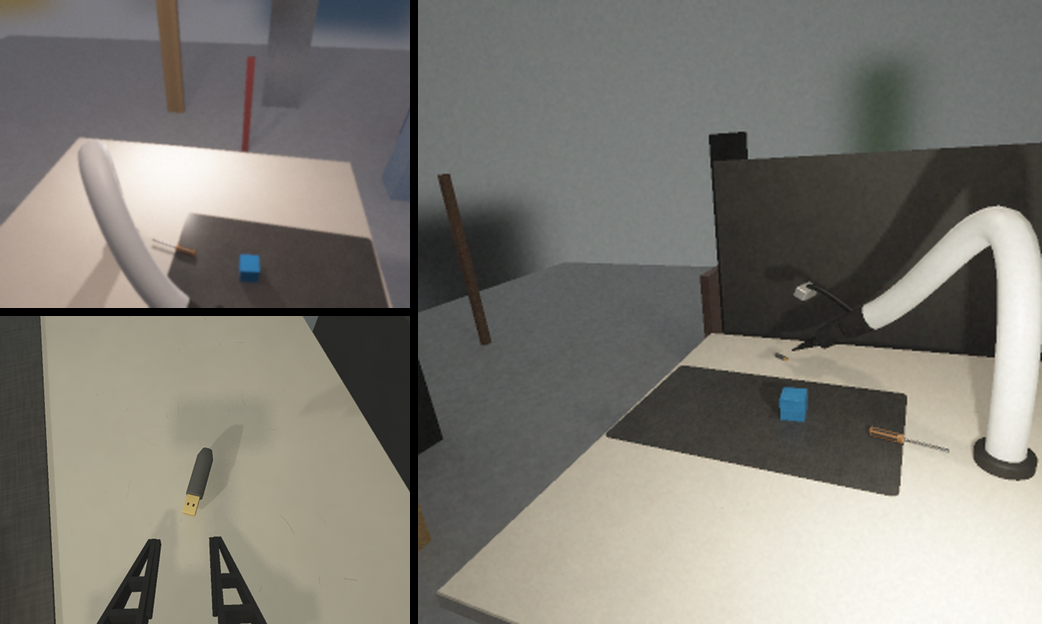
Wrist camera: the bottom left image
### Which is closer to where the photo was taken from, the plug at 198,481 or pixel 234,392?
plug at 198,481

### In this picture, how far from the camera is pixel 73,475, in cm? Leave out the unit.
19.1

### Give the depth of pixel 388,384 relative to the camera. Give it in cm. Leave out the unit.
33.2

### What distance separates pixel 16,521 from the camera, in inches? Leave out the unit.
7.0

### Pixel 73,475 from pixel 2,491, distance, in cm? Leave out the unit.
4.8

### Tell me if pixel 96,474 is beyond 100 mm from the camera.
Yes

